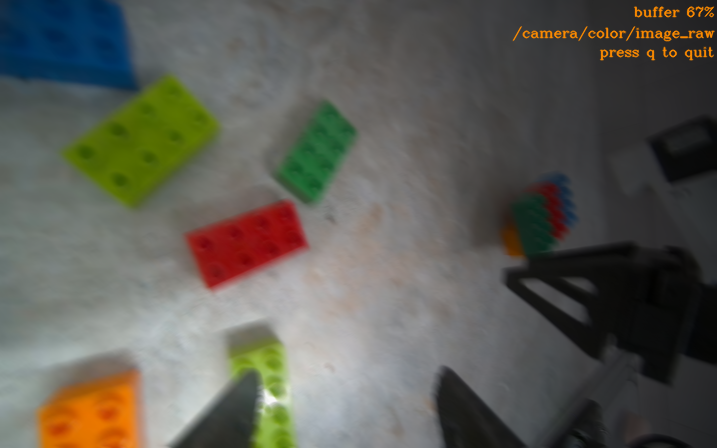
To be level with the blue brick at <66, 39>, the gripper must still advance 72 mm.
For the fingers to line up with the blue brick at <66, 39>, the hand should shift 124 mm left.
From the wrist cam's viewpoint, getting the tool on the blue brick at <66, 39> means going up.
